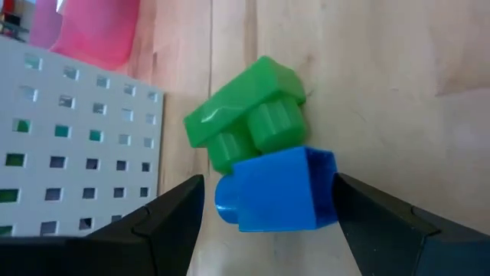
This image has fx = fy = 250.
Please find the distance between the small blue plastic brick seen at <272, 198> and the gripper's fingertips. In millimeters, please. approx 8 mm
